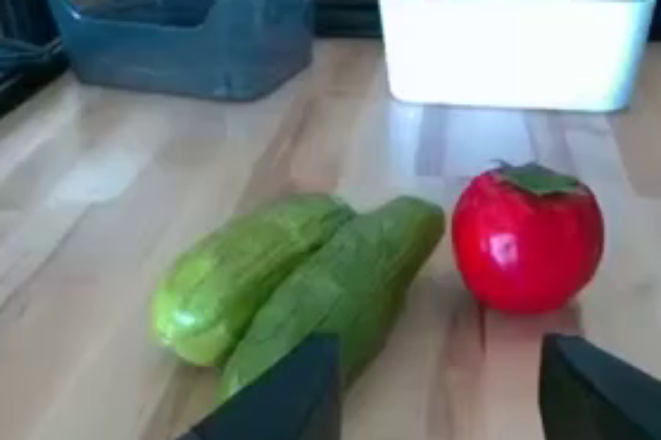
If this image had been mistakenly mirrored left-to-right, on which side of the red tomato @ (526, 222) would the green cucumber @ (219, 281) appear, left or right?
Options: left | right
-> right
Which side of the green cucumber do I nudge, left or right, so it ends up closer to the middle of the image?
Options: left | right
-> left
